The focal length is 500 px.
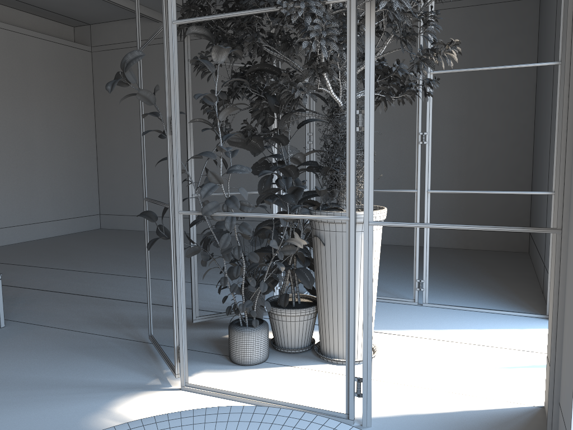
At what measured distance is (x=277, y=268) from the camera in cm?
368

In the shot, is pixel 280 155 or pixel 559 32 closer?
pixel 280 155

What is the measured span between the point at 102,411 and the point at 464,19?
7.37 metres

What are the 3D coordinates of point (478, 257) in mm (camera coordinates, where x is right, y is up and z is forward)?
(2834, -623, 7317)

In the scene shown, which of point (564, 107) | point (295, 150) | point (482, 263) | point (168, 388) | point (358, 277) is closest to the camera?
point (564, 107)

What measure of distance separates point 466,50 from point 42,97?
7.62 meters

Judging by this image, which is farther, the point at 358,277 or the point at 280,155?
the point at 280,155

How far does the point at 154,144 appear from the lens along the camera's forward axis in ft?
33.2

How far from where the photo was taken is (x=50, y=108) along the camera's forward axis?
9.58 m

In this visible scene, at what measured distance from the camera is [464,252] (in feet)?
25.2

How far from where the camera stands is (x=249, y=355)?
349cm

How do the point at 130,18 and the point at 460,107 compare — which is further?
the point at 130,18

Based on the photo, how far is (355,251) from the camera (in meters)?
2.62

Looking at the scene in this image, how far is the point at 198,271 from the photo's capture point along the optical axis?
653 cm

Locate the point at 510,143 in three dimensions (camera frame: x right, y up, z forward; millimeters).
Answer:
(3421, 1089, 7575)

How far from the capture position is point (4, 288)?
18.9 ft

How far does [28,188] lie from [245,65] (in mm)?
7082

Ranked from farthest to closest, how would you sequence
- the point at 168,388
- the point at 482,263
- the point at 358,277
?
the point at 482,263 > the point at 358,277 > the point at 168,388

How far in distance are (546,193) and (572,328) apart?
2.73m

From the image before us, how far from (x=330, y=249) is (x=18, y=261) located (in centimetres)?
582

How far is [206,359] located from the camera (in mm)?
3642

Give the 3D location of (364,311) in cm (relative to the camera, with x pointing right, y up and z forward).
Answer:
(41, -51, 263)

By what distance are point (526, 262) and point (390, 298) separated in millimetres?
2929
